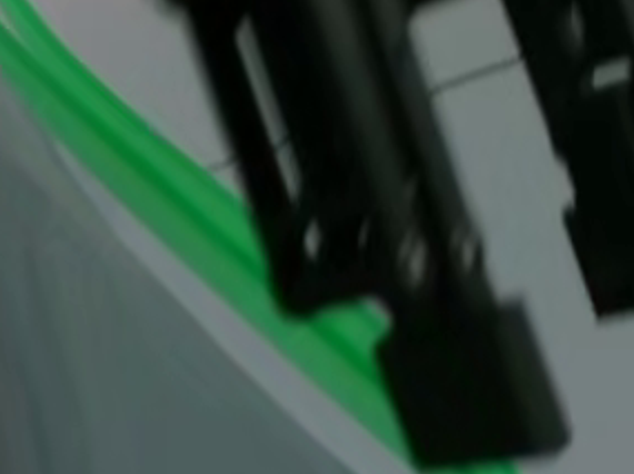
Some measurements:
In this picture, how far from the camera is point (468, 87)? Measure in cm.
53.0 centimeters
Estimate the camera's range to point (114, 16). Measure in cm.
59.4 centimeters
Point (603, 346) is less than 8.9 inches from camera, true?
No
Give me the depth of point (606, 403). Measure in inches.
18.2 inches
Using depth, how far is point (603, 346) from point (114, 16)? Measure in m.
0.263 meters
